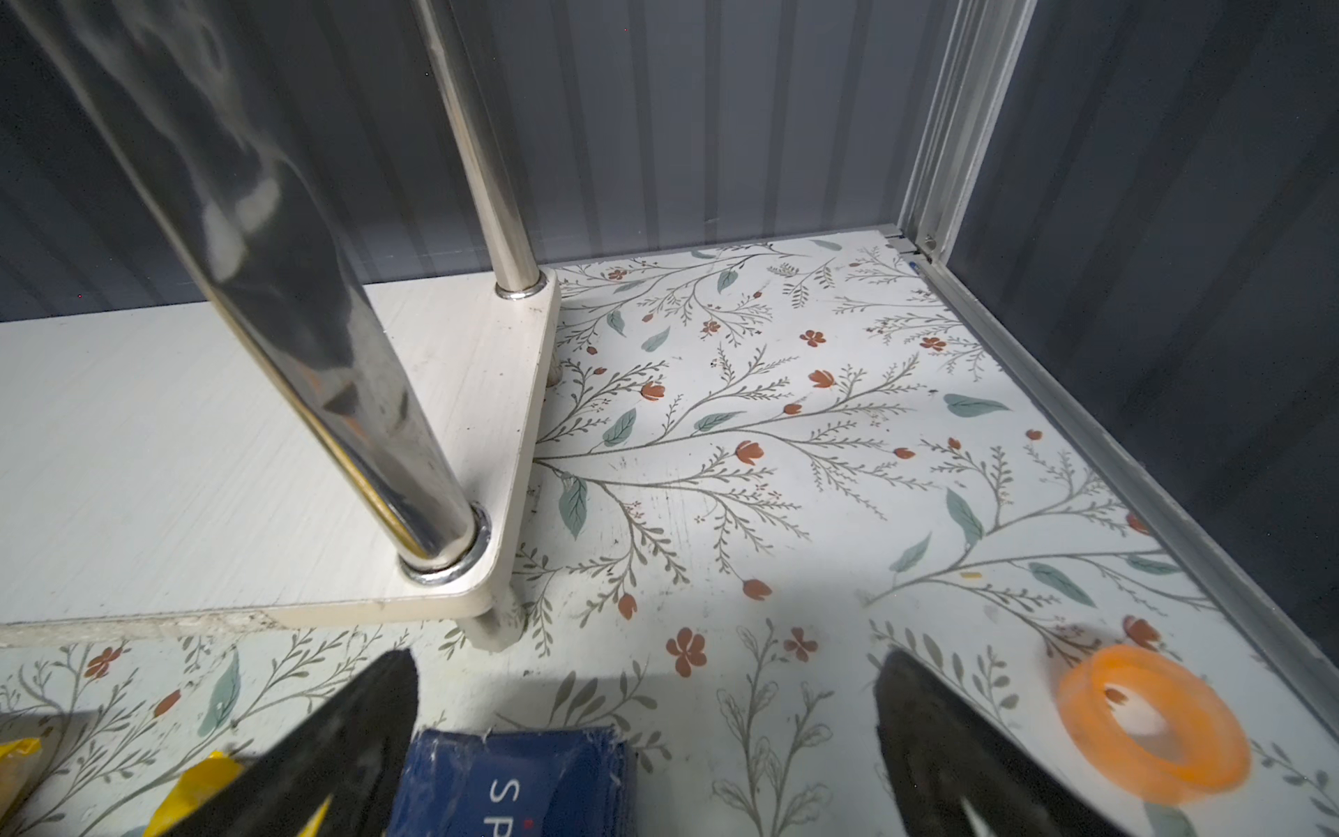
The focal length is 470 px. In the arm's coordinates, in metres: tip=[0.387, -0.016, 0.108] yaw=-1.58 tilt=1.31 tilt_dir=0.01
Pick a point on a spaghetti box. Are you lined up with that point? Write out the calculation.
Spaghetti box: at (546, 782)
Where the gripper would land if lowered vertically: (661, 798)
Gap right in the image ≈ -0.033 m
Gap up in the image ≈ -0.002 m
Image right, in the arm's axes = (cos(yaw), sin(yaw)) = (cos(-1.58), sin(-1.58)) = (-0.009, -1.000)
Image up, in the arm's axes = (-sin(yaw), cos(yaw)) = (1.000, -0.009)
Move = gap right × image right + gap up × image up = -0.033 × (-0.009, -1.000) + (-0.002) × (1.000, -0.009) = (-0.002, 0.033) m
Target = tip + move = (0.387, -0.016) + (-0.002, 0.033) = (0.385, 0.017) m
Distance to move = √((-0.002)² + 0.033²) = 0.033 m
Lined up (within 0.02 m)? 0.033 ≥ 0.02, so no
